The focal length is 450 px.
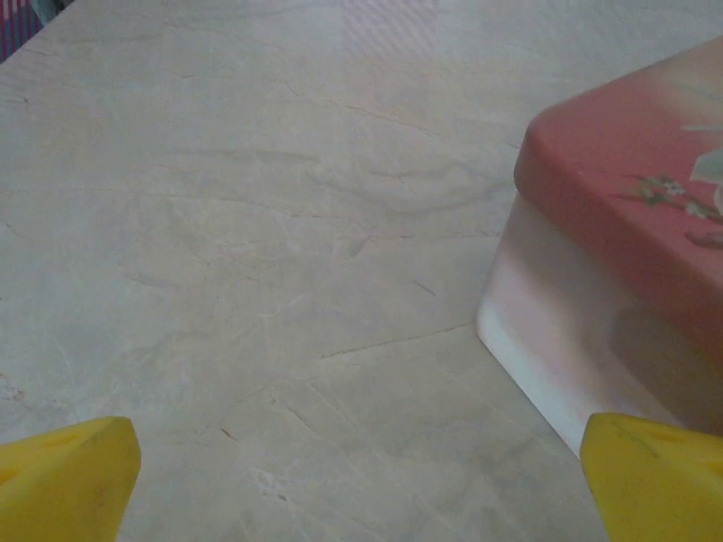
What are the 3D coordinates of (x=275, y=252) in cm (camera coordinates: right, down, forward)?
(-3.4, -0.9, 19.0)

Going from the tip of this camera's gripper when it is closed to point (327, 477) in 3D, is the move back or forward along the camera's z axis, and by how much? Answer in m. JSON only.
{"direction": "forward", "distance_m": 0.043}

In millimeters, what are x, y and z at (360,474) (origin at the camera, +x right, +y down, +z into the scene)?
(2, 62, 136)

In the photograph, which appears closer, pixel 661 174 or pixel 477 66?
pixel 661 174

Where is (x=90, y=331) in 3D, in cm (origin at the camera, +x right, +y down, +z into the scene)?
(-10.2, 2.3, 17.0)

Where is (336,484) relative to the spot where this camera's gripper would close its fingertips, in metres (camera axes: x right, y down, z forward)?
(-0.007, 0.029, 0.042)

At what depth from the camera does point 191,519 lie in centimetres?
13.0

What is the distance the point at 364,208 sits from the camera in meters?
0.204

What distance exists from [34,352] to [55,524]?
4.72 inches

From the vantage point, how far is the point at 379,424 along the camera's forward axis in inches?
5.70

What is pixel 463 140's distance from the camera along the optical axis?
0.230 m

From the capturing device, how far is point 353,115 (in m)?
0.247

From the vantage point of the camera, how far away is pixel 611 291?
0.310 feet

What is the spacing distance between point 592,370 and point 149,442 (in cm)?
13.5

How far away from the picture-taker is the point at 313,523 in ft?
0.421

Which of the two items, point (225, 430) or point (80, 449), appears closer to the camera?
point (80, 449)

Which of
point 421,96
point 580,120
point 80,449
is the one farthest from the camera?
point 421,96

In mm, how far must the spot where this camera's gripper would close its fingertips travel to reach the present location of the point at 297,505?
54

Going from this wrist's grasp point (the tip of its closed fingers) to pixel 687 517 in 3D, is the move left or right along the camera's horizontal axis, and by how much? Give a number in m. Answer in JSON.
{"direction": "right", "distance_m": 0.049}

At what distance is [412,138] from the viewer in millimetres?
233

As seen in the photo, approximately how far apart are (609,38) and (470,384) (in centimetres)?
27.0

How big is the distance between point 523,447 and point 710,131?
0.099 m

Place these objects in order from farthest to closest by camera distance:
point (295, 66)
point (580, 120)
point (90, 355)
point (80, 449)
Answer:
point (295, 66), point (90, 355), point (580, 120), point (80, 449)

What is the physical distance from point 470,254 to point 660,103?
9.3 centimetres

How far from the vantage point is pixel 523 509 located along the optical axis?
0.421 ft

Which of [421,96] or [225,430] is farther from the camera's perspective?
[421,96]
